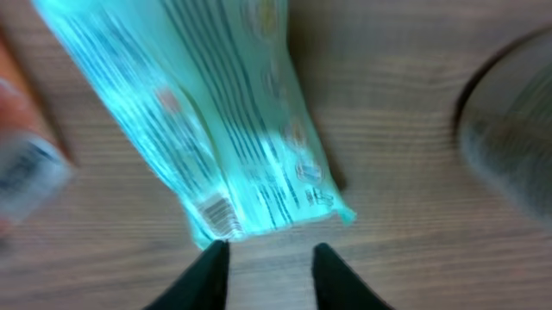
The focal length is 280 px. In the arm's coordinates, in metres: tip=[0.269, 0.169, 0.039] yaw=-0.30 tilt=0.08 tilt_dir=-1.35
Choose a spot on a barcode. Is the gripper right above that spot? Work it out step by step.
Barcode: pixel (217, 211)
Going straight down, the gripper lands at: (271, 206)
Gap right in the image: about -0.022 m
Gap up in the image: about -0.003 m
Image right, in the arm's axes = (cos(yaw), sin(yaw)) = (cos(-0.30), sin(-0.30)) = (0.955, -0.296)
Image up, in the arm's axes = (-sin(yaw), cos(yaw)) = (0.296, 0.955)
Move = gap right * image right + gap up * image up = -0.022 * (0.955, -0.296) + (-0.003) * (0.296, 0.955) = (-0.022, 0.004) m
New position = tip + move = (0.269, 0.169) + (-0.022, 0.004) = (0.247, 0.173) m
Distance to move = sqrt((-0.022)^2 + 0.004^2) = 0.022 m
Lined up (within 0.02 m)? 0.022 >= 0.02, so no
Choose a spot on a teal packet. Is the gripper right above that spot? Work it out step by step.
Teal packet: pixel (244, 158)
Going straight down, the gripper lands at: (271, 206)
Gap right in the image: about -0.010 m
Gap up in the image: about 0.024 m
Image right, in the arm's axes = (cos(yaw), sin(yaw)) = (cos(-0.30), sin(-0.30)) = (0.955, -0.296)
Image up, in the arm's axes = (-sin(yaw), cos(yaw)) = (0.296, 0.955)
Move = gap right * image right + gap up * image up = -0.010 * (0.955, -0.296) + 0.024 * (0.296, 0.955) = (-0.002, 0.026) m
New position = tip + move = (0.269, 0.169) + (-0.002, 0.026) = (0.267, 0.195) m
Distance to move = sqrt((-0.002)^2 + 0.026^2) = 0.026 m
Lined up (within 0.02 m)? 0.026 >= 0.02, so no
